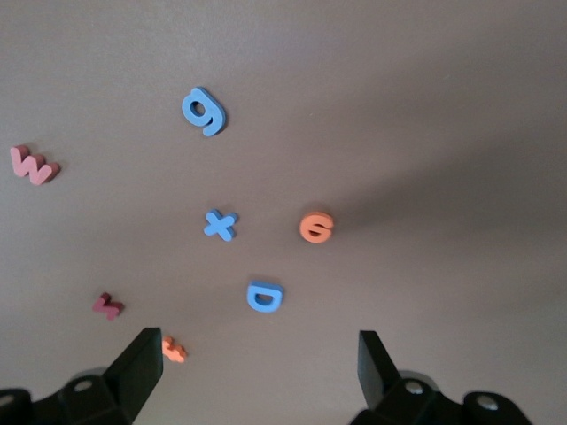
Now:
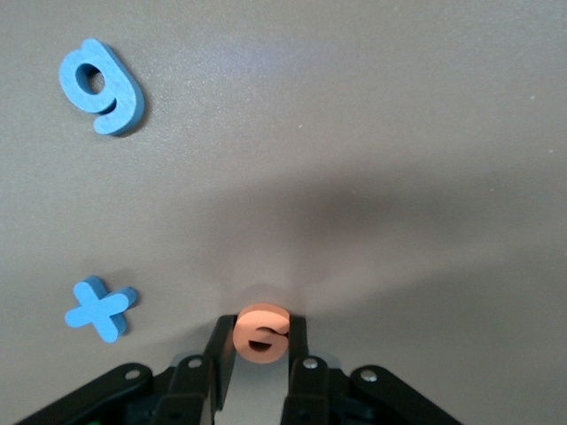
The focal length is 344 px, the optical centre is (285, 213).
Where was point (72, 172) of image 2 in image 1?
[193, 156]
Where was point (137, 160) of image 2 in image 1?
[226, 145]
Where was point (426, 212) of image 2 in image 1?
[389, 151]
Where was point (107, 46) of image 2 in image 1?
[203, 89]
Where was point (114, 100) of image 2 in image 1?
[211, 118]
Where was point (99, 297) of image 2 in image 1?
[219, 219]
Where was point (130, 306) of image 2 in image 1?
[235, 222]
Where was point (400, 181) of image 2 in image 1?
[371, 136]
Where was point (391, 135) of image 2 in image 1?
[363, 111]
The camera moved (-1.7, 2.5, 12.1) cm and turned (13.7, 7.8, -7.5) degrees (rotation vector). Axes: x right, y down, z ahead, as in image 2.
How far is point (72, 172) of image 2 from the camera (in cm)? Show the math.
In image 1: (193, 156)
Lens distortion: small
With the camera's turn undone = (193, 156) rotated by (-13.7, -7.8, 7.5) degrees = (146, 223)
Disparity in x = 146 - 72 = 74 px
Pixels from centre = 146 - 285 = -139 px
Depth = (focal length * move right - pixels from centre * move ahead) / disparity = (344 * (-1.7) - (-139) * 12.1) / 74 = (-584.8 - (-1681.9)) / 74 = 1097.1 / 74 = 14.8 cm
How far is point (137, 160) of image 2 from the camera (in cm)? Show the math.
In image 1: (226, 145)
Lens distortion: small
With the camera's turn undone = (226, 145) rotated by (-13.7, -7.8, 7.5) degrees = (182, 217)
Disparity in y = 217 - 160 = 57 px
Pixels from centre = 217 - 213 = 4 px
Depth = (focal length * move down - pixels from centre * move ahead) / disparity = (344 * 2.5 - 4 * 12.1) / 57 = (860 - 48.4) / 57 = 811.6 / 57 = 14.2 cm
